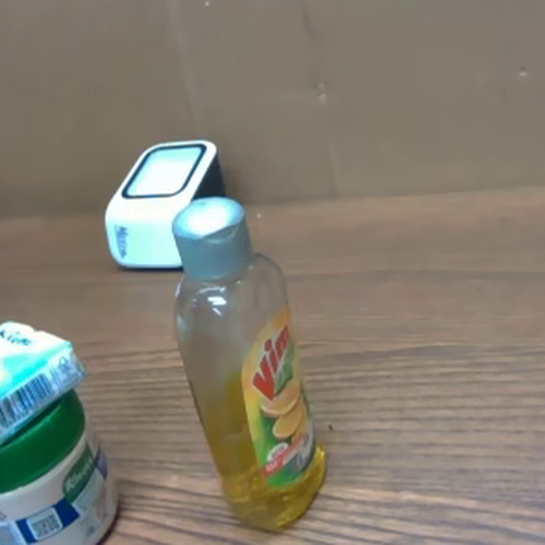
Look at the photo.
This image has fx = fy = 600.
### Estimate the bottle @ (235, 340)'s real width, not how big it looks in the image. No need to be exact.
around 5 cm

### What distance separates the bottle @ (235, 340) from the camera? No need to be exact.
around 25 cm

